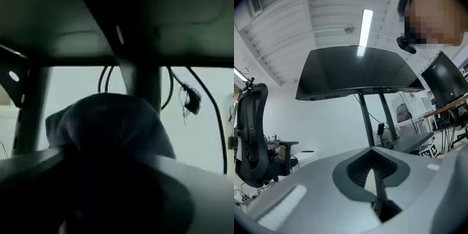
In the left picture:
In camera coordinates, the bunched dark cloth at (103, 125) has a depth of 11 centimetres.
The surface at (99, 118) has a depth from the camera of 11 centimetres.
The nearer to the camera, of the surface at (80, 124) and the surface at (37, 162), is the surface at (37, 162).
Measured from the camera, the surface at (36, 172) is 7 centimetres away.
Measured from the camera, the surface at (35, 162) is 8 centimetres away.
